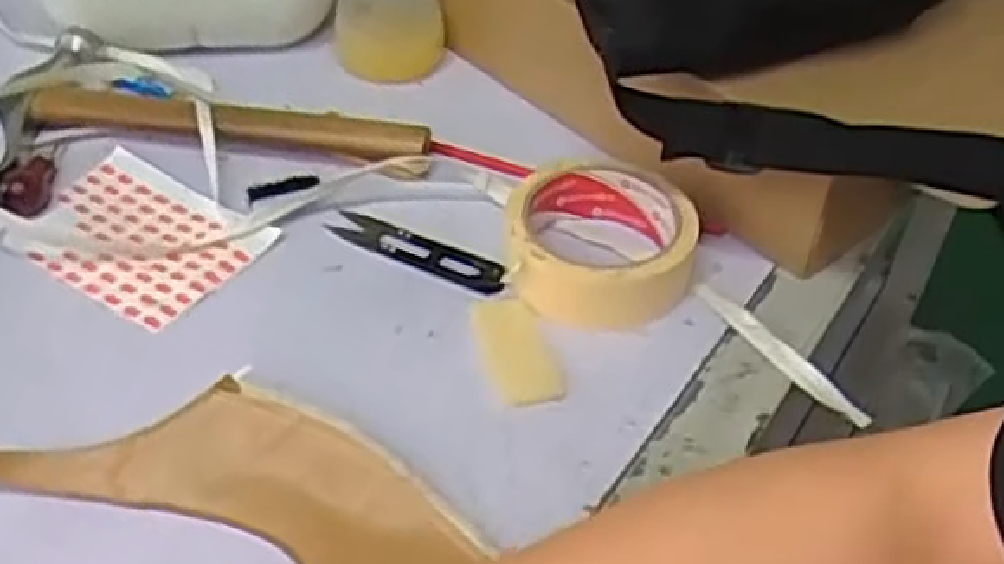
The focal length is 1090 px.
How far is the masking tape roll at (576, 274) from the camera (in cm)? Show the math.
Opposite edges: (505, 244), (698, 244)
Real span: about 9.9 cm
Span in the image = 698 - 505 = 193 px
Distance = focal length * real span / span in the image = 1090 * 9.9 / 193 = 55.9 cm
